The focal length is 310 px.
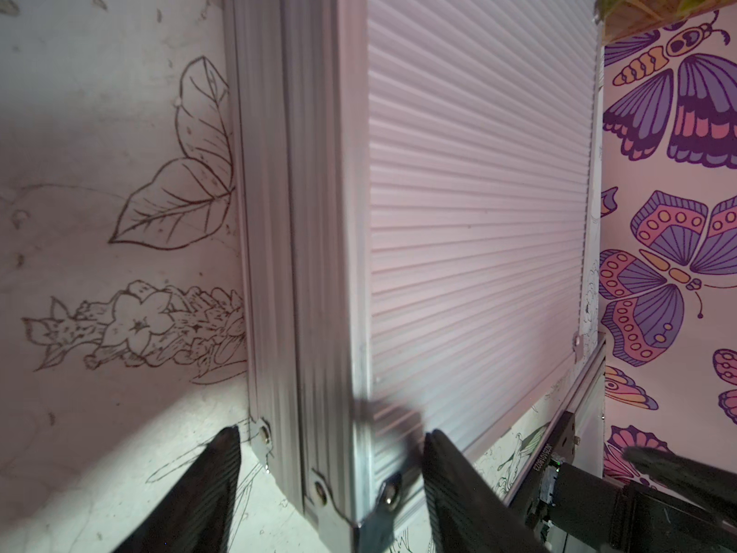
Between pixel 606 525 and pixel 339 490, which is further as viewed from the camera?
pixel 606 525

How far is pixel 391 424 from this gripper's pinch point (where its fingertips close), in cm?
2.1

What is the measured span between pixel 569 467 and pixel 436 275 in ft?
1.291

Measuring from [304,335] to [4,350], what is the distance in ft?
0.257

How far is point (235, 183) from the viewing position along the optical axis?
0.359 feet

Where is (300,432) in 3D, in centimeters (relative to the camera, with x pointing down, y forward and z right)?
(4.4, 9.2, -2.1)

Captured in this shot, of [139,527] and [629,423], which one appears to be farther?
[629,423]

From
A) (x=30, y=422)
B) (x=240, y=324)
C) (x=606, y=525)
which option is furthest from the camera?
(x=606, y=525)

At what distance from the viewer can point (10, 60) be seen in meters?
0.067

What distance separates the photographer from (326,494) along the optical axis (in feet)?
0.282

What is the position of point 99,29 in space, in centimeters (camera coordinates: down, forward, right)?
(-6.6, 7.8, -7.6)

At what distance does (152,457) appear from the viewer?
3.84 inches

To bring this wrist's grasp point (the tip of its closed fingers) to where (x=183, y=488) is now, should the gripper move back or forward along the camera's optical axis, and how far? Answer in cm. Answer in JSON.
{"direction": "back", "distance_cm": 3.2}

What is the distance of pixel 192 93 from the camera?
0.097 m

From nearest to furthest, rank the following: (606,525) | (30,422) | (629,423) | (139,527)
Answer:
(139,527)
(30,422)
(606,525)
(629,423)

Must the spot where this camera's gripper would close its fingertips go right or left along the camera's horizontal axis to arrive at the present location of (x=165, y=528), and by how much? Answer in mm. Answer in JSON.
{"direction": "left", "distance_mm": 27}

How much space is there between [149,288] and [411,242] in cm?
8.4

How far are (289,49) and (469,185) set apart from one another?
66 millimetres

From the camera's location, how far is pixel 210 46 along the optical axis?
9.9 centimetres

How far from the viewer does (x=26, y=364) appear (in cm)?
7.4

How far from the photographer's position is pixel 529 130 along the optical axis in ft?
0.448

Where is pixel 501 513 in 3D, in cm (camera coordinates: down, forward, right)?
(4.7, 7.0, 2.7)

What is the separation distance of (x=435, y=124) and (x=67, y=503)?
0.149 meters

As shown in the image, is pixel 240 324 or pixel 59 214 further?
pixel 240 324

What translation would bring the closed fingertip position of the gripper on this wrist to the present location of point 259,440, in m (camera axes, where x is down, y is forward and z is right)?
(0.010, 0.020, -0.031)

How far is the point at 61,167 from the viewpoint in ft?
0.247

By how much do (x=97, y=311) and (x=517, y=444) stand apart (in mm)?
367
